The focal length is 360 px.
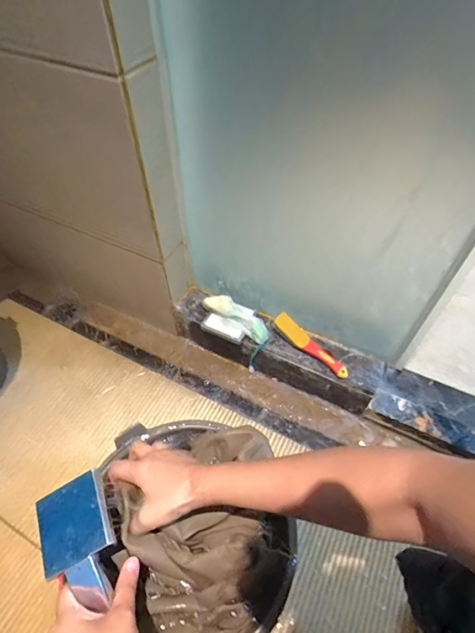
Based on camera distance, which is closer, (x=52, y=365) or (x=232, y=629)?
(x=232, y=629)

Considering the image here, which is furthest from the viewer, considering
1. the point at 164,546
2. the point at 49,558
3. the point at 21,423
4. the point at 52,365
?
the point at 52,365

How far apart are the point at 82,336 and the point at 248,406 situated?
1.313 ft

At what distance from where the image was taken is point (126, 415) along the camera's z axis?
709 mm

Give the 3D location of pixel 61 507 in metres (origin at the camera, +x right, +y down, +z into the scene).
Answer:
(-0.188, 0.204, 0.389)

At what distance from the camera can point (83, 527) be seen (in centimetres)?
37.3

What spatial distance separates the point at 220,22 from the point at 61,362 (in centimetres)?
66.2

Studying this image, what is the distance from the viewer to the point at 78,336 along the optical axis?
80.8 centimetres

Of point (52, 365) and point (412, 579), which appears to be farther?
point (52, 365)

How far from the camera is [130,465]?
0.426 meters

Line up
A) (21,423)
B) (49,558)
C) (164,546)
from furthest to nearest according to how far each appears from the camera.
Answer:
1. (21,423)
2. (164,546)
3. (49,558)

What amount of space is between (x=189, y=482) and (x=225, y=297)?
39.9cm

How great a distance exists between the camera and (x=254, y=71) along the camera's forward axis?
0.464 m

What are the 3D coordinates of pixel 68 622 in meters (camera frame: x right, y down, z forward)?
(-0.148, 0.269, 0.320)

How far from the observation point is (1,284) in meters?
0.906

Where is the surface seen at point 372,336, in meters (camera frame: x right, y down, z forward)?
(0.236, 0.035, 0.638)

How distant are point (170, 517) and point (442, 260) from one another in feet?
1.502

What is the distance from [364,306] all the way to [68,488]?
49.0cm

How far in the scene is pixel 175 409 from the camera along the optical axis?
2.350ft

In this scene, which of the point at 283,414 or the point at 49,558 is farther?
the point at 283,414

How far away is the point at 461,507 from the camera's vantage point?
0.256 meters

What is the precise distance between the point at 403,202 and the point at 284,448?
18.07 inches

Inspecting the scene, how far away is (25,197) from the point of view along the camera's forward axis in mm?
727
